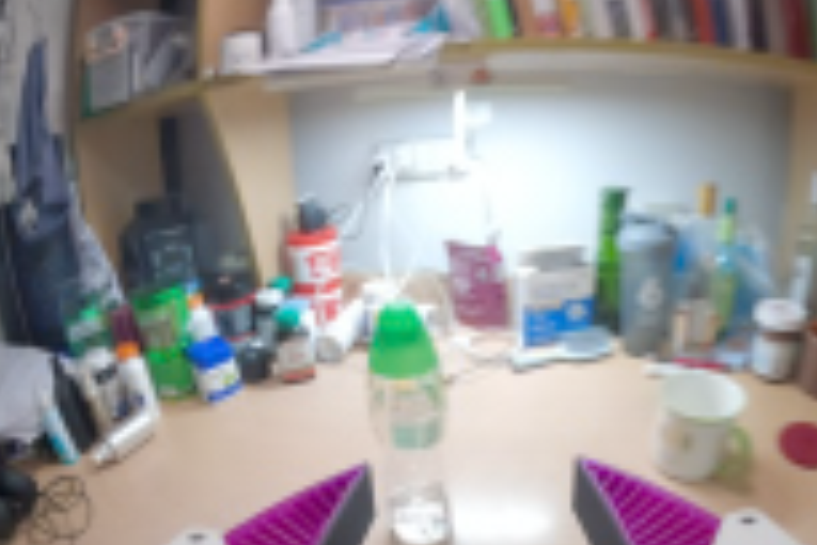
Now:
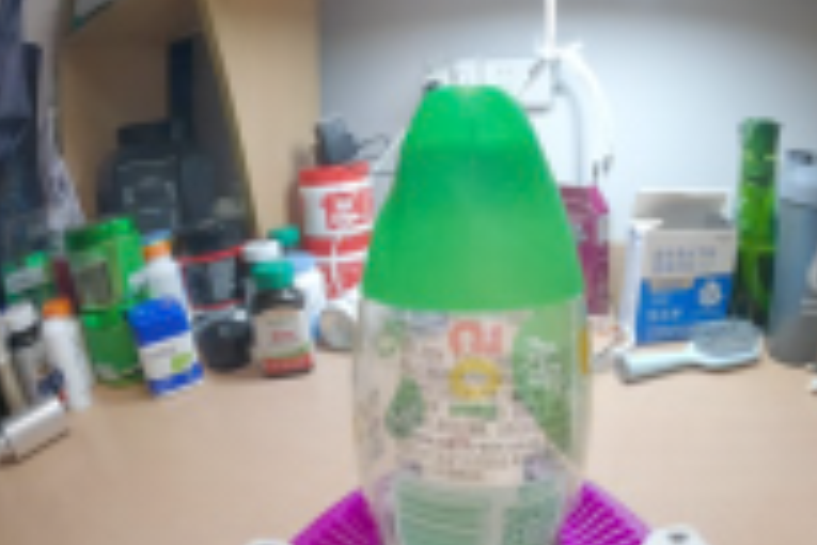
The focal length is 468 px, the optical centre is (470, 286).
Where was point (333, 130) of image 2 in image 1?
[310, 207]
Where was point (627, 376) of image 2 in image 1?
[516, 368]
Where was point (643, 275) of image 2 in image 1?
[525, 302]
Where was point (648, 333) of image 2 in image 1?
[532, 339]
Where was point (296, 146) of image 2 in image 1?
[282, 215]
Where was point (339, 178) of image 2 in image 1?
[317, 242]
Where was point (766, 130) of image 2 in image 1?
[617, 196]
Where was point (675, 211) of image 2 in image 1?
[547, 258]
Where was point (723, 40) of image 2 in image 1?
[601, 112]
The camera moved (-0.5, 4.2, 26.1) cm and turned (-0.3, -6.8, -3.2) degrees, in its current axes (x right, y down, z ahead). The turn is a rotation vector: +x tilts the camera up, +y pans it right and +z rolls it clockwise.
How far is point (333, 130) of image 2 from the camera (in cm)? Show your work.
Match in image 1: (310, 207)
Lens distortion: too large to triangulate
Depth: about 55.6 cm
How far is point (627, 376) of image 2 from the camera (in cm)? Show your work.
Match in image 1: (516, 368)
Lens distortion: too large to triangulate
Depth: about 40.8 cm
